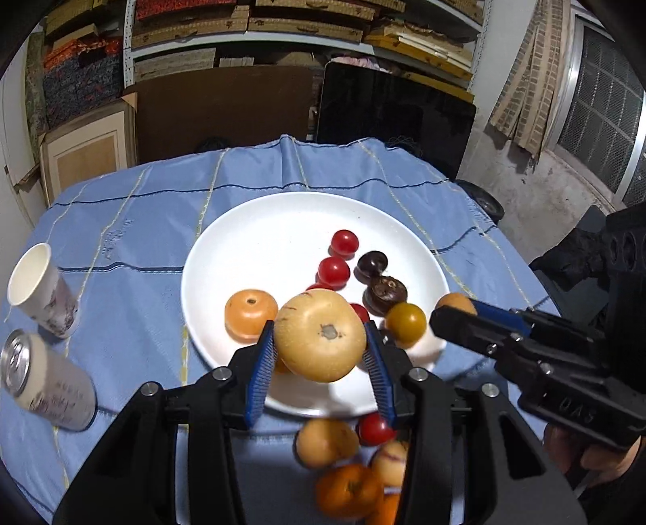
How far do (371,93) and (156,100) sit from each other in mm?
992

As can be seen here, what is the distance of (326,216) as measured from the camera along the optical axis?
310 millimetres

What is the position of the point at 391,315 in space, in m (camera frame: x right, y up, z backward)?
(0.061, -0.041, -0.201)

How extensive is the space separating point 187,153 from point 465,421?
1270mm

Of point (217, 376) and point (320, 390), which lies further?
point (320, 390)

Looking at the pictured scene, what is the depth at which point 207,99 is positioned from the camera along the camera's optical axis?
838 millimetres

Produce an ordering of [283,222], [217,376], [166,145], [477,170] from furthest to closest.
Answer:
[477,170], [166,145], [283,222], [217,376]

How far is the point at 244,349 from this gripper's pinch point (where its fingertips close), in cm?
4.7

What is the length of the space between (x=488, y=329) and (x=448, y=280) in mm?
207

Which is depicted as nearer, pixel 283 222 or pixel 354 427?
pixel 354 427

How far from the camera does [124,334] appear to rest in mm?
178

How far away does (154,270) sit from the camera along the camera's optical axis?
234 mm

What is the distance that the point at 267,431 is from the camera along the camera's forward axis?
0.154 m

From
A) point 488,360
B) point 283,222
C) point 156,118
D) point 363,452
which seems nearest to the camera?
point 363,452

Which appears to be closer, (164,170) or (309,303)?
(309,303)

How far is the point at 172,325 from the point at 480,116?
182.9cm

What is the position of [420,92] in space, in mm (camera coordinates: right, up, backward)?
(519, 892, -965)

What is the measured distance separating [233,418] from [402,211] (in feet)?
1.244

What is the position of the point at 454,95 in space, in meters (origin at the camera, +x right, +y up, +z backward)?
(0.783, 0.995, -1.029)

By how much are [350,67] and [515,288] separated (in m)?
1.074

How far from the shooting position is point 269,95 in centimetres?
91.8

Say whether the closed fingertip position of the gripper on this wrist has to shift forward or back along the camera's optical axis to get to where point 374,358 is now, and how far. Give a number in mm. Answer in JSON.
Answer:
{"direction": "back", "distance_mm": 36}

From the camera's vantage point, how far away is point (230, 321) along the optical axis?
0.182 meters

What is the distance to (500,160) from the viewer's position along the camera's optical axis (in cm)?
113.2

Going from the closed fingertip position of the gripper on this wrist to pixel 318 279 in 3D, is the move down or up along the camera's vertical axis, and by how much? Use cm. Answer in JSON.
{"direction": "up", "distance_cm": 2.1}

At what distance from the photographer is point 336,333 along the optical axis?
0.098 meters

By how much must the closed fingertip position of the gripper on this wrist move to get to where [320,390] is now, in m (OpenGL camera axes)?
(0.001, -0.061, -0.044)
